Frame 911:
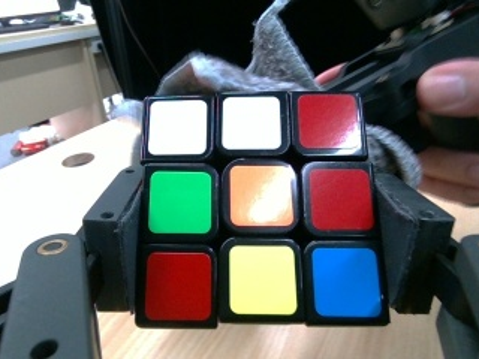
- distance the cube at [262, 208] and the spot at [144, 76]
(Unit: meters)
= 1.534
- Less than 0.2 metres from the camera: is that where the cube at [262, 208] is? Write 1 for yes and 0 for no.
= 1
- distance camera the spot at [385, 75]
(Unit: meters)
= 0.150
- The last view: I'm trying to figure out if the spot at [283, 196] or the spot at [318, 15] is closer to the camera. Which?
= spot at [283, 196]
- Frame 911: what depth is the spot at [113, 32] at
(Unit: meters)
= 1.388
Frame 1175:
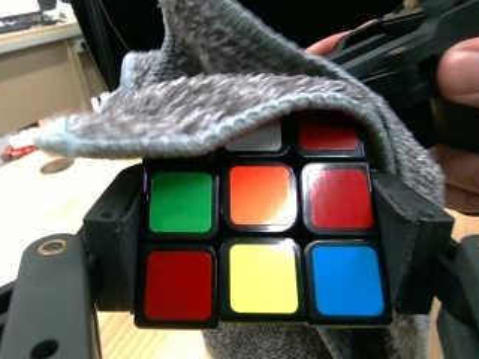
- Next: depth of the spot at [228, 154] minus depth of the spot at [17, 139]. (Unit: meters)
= -1.945
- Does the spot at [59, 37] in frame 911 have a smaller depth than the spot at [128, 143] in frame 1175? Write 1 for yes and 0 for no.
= 0
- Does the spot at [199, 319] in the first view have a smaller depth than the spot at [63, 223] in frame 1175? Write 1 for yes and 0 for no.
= 1
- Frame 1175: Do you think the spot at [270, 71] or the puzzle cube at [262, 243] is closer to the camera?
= puzzle cube at [262, 243]
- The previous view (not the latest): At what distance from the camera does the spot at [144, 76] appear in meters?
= 1.476
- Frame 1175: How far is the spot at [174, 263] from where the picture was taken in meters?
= 0.083
